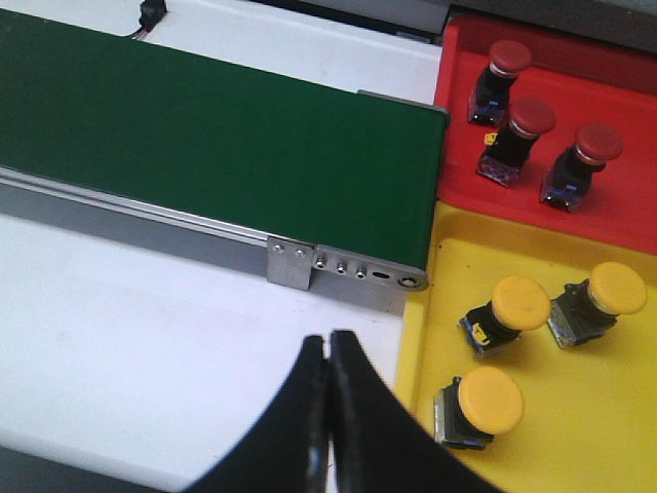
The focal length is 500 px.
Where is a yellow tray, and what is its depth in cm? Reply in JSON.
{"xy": [585, 437], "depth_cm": 35.9}
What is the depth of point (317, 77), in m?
0.525
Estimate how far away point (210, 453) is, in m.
0.331
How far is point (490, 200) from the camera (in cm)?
45.8
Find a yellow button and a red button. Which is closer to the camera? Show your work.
Yellow button: pixel (491, 403), depth ≈ 29.0 cm
Red button: pixel (509, 55), depth ≈ 44.9 cm
Compare the depths: 29.0 < 44.9
Closer: yellow button
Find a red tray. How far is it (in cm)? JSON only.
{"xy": [591, 81], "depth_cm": 55.6}
